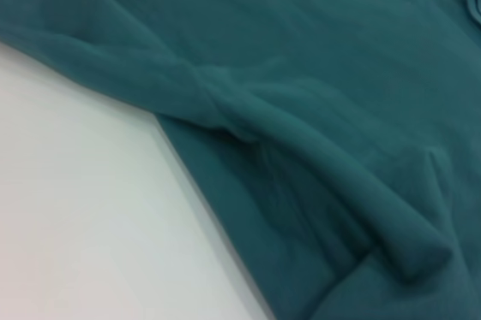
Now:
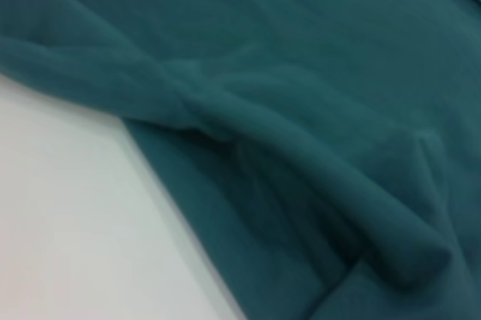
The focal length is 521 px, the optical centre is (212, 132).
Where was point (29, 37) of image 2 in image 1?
[75, 34]
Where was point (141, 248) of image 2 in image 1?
[171, 229]
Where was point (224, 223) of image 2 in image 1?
[246, 214]
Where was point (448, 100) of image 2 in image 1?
[456, 122]
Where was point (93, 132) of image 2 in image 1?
[131, 124]
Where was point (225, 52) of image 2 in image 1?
[253, 62]
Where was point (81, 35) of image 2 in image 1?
[123, 36]
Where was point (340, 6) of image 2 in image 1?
[360, 29]
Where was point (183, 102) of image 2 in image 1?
[214, 103]
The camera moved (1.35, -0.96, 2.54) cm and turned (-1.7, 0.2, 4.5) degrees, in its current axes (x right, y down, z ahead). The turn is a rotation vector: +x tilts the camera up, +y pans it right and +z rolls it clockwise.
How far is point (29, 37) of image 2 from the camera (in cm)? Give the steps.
Match in image 1: (75, 34)
Lens distortion: small
Without the rotation = (75, 34) rotated by (1.7, -0.2, -4.5) degrees = (64, 29)
Parallax in x = 64 − 29 = 35 px
Pixels from centre = 64 − 212 = -148 px
Depth = (focal length × move right − pixels from centre × move ahead) / parallax = (521 × 1.35 − (-148) × 2.54) / 35 = (703.35 − (-375.92)) / 35 = 1079.27 / 35 = 30.8 cm
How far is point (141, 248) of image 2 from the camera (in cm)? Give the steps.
Match in image 1: (171, 229)
Lens distortion: small
Without the rotation = (171, 229) rotated by (1.7, -0.2, -4.5) degrees = (176, 216)
Parallax in x = 176 − 141 = 35 px
Pixels from centre = 176 − 212 = -36 px
Depth = (focal length × move right − pixels from centre × move ahead) / parallax = (521 × 1.35 − (-36) × 2.54) / 35 = (703.35 − (-91.44)) / 35 = 794.79 / 35 = 22.7 cm
